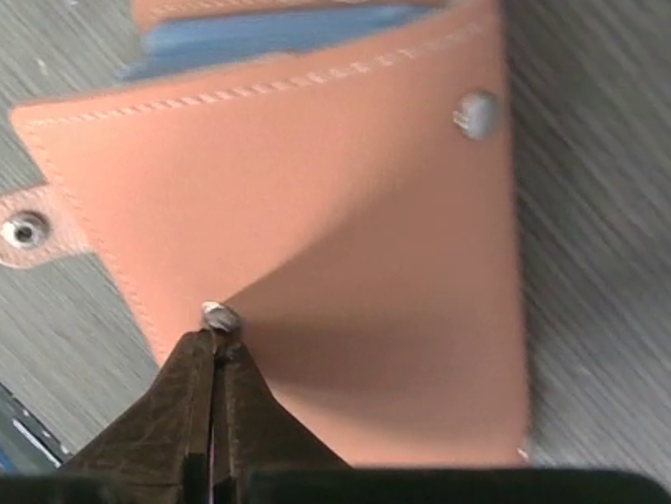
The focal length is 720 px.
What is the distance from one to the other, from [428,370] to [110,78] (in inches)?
3.55

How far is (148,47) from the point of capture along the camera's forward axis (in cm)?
13.1

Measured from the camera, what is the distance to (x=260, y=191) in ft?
0.379

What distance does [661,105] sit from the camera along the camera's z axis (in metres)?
0.109

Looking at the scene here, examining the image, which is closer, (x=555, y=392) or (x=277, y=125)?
(x=277, y=125)

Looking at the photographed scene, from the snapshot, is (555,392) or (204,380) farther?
(555,392)

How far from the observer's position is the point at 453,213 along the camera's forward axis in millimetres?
116

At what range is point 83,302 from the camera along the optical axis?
0.210 m

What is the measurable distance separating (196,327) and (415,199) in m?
0.054

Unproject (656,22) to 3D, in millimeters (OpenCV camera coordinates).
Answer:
(42, -31, 104)

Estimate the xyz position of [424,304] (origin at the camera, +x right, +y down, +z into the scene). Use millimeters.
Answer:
(15, 9, 125)

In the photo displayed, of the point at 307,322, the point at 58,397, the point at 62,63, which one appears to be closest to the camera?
the point at 307,322

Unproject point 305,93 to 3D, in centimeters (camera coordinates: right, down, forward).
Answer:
(-0.5, -2.3, 10.4)

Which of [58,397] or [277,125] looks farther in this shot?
[58,397]

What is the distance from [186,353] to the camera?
128 millimetres

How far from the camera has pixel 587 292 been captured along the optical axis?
5.24 inches

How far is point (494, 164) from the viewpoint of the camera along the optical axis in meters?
0.113

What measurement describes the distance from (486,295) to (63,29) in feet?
0.338

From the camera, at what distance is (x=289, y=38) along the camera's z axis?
0.116 metres

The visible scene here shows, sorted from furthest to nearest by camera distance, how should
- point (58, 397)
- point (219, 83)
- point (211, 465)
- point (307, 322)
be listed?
point (58, 397), point (307, 322), point (219, 83), point (211, 465)

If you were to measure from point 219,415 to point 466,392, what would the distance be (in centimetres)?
5.7

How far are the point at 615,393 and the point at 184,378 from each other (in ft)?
0.270

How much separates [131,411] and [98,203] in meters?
0.046
